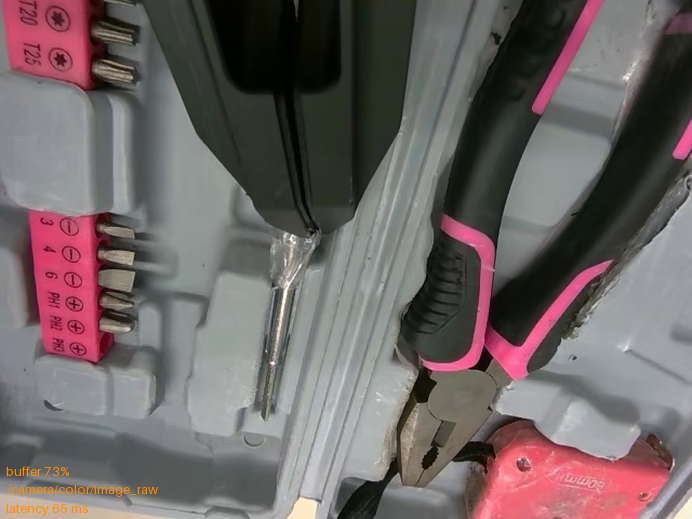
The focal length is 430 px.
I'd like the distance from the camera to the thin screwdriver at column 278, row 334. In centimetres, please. 11.3
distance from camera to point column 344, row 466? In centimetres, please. 13.8
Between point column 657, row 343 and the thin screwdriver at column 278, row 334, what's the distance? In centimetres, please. 10.9
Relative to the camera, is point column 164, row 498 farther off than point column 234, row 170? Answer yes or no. yes
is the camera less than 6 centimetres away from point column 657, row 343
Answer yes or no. no
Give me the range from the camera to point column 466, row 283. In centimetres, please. 10.4
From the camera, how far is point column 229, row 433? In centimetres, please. 13.1
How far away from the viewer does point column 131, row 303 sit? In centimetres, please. 11.8
